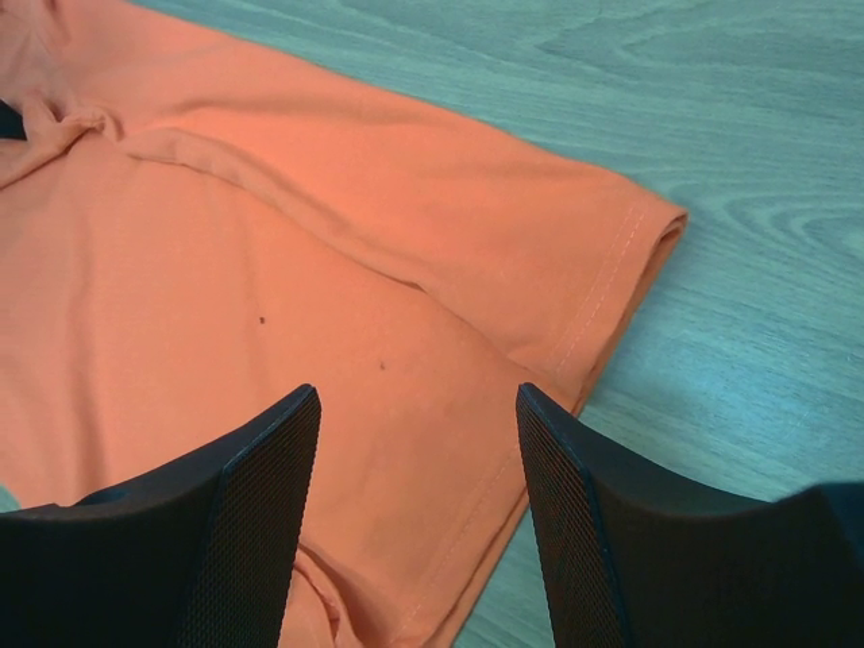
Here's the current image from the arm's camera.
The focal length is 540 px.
How far is the fabric at <238, 223> from the end effector fingertips in cm? -> 21.0
